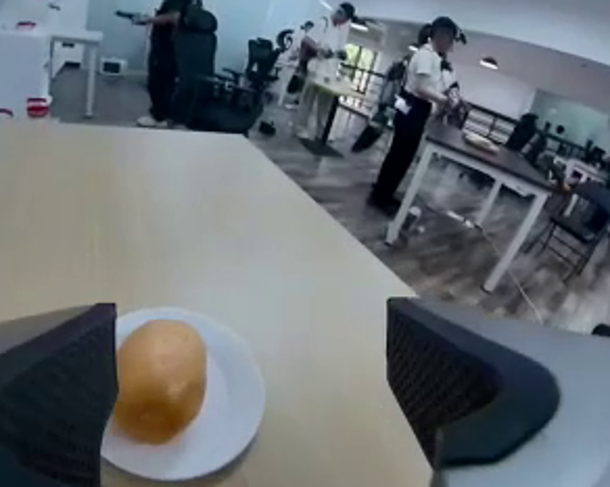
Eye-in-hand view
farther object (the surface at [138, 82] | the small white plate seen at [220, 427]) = surface at [138, 82]
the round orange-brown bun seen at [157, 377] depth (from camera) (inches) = 7
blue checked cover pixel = No blue checked cover in view.
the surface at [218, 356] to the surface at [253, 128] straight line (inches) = 127
